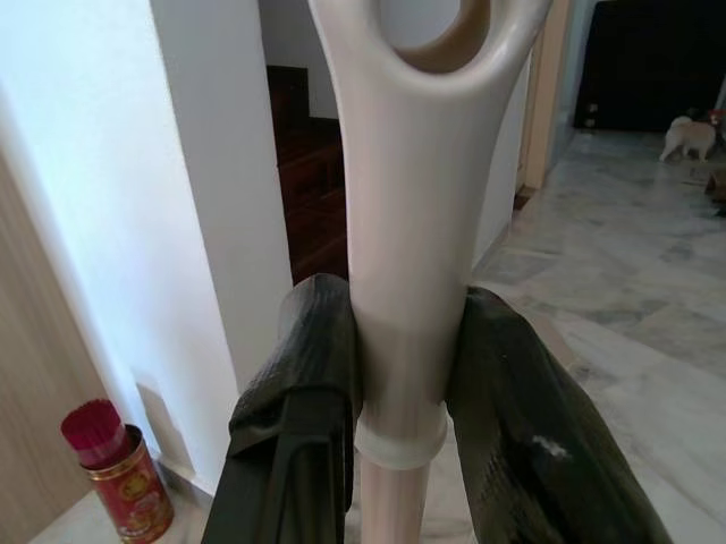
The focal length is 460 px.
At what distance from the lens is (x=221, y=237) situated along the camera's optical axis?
55.0 cm

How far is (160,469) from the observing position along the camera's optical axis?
3.092 ft

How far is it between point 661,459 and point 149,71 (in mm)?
1162

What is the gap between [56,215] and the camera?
734 millimetres

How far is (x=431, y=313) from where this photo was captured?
7.6 centimetres

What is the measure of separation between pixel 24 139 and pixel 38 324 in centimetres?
34.2

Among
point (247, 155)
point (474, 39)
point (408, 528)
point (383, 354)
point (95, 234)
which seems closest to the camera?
point (474, 39)

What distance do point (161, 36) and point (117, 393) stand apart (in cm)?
75.4

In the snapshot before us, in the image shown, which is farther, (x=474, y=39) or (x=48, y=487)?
(x=48, y=487)

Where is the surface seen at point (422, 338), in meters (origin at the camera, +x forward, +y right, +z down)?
(0.079, 0.010, 0.011)

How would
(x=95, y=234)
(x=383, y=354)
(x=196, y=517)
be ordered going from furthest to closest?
(x=196, y=517), (x=95, y=234), (x=383, y=354)

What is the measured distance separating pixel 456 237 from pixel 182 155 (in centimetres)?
47.2

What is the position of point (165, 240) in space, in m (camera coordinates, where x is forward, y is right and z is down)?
(0.573, -0.248, -0.039)

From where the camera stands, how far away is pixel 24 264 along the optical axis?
0.799 m

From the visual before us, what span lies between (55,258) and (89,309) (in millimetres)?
105

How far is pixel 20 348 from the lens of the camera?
82.4 cm

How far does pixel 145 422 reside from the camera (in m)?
0.910

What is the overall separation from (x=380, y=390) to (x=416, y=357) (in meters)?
0.011

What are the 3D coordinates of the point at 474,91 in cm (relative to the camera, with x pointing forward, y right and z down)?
(5.9, 1.4, -2.3)

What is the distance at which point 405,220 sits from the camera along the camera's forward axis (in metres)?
0.067

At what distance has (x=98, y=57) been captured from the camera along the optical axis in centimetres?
48.3

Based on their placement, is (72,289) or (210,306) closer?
(210,306)

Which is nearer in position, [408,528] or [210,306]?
[408,528]
